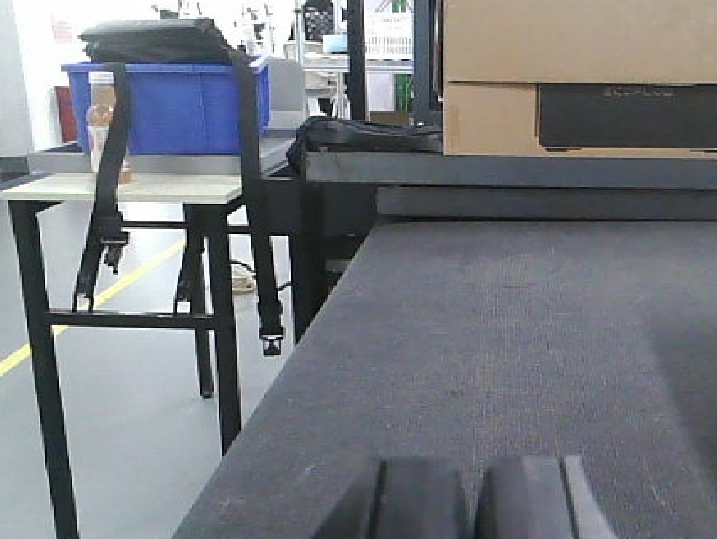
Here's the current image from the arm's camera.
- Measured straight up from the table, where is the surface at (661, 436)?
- around 0.0 cm
